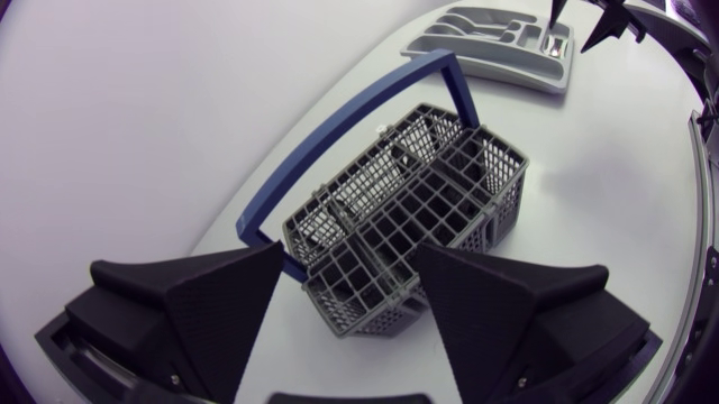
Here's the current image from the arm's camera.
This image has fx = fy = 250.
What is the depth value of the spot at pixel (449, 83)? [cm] 18.6 cm.
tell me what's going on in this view a grey plastic basket with a grid top and a blue handle sits on a white table, with the gripper's black fingers in front of it. a grey compartment tray is farther back, and some dark equipment shows at the upper right edge.
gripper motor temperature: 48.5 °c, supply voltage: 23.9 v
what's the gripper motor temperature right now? 48.5 °c
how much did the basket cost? can't tell from the photo.
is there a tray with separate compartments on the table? yes, there's a grey tray with compartments on the table.
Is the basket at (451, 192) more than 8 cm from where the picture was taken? Yes.
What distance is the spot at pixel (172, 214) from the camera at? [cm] 51.8 cm.
